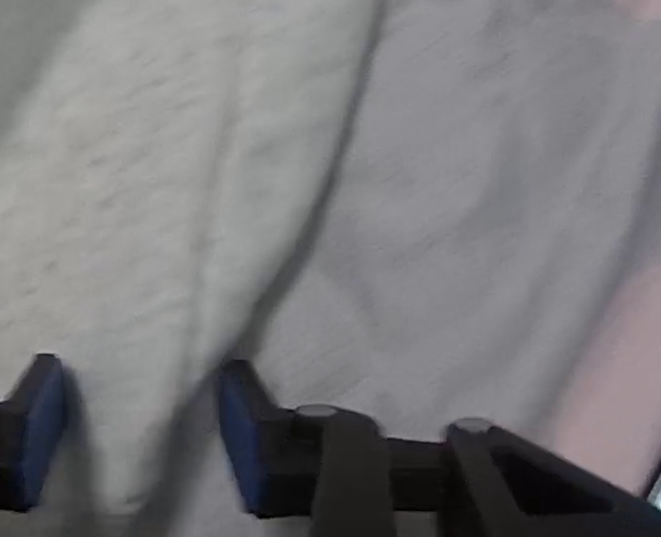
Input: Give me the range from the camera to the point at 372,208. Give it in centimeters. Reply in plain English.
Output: From the lens, the point at 372,208 is about 17.3 centimeters away.
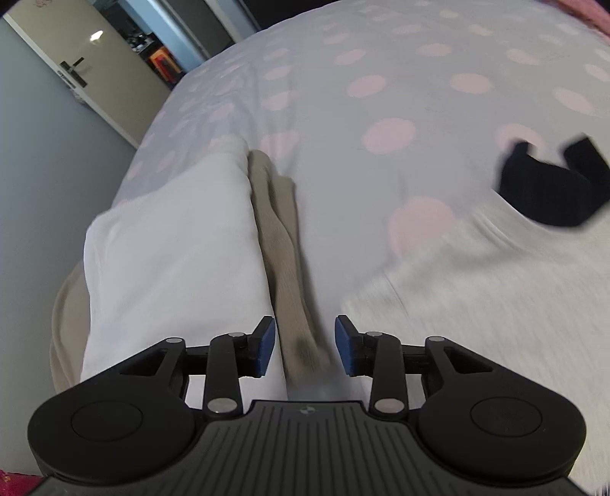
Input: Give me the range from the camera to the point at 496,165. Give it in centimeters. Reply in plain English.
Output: From the lens, the point at 496,165 is about 24.2 centimeters away.
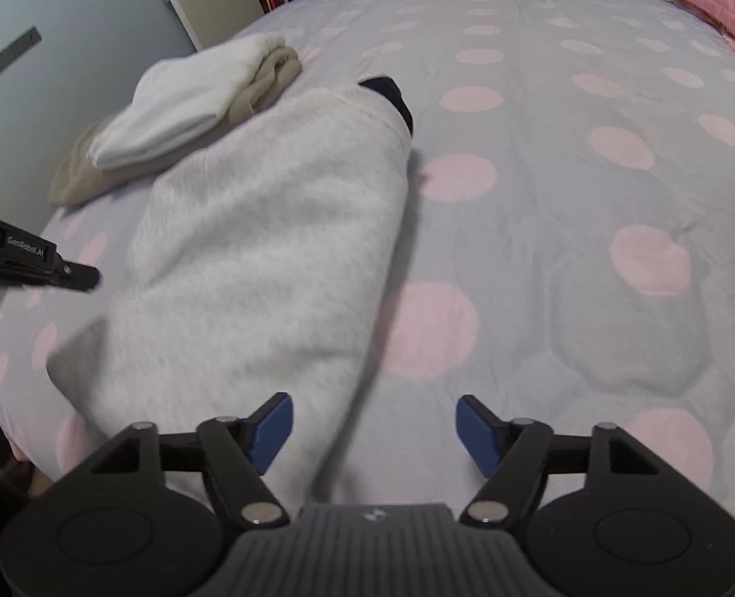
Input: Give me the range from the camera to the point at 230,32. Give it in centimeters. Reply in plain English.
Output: From the lens, the point at 230,32 is about 166.9 centimeters away.
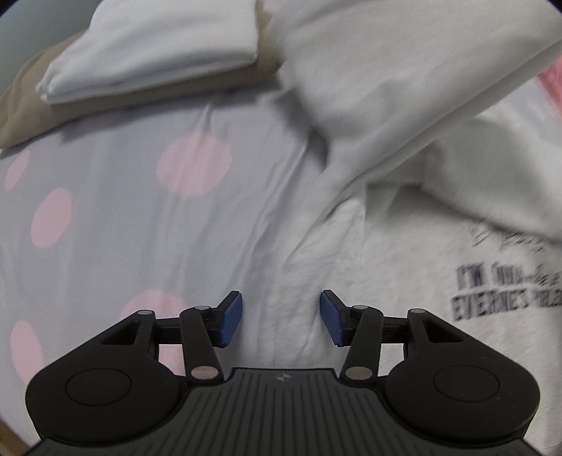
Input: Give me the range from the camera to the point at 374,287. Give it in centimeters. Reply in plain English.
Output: From the lens, the point at 374,287 is about 16.5 centimeters away.
